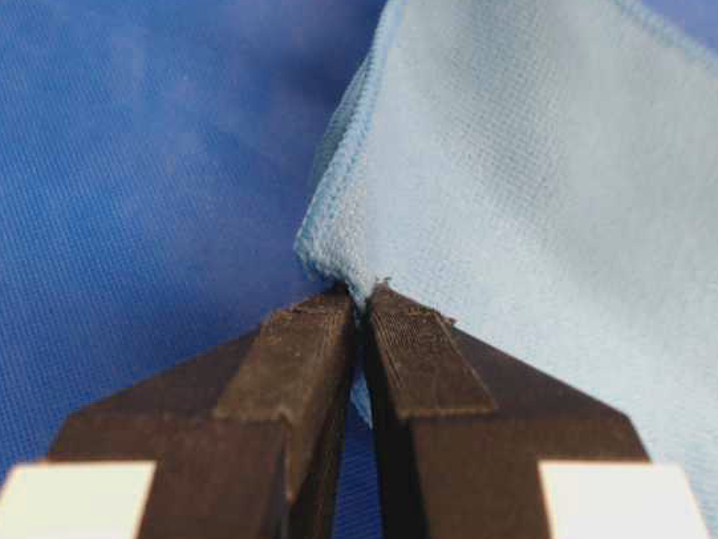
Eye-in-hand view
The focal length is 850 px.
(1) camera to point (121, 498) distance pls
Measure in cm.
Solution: 7.6 centimetres
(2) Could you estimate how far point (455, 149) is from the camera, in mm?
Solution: 225 millimetres
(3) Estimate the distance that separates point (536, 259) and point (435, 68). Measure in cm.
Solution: 5.9 centimetres
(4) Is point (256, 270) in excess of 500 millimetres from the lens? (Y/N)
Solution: N
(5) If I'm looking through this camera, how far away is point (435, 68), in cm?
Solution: 22.9 centimetres
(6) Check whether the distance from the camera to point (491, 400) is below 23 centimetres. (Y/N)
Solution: Y
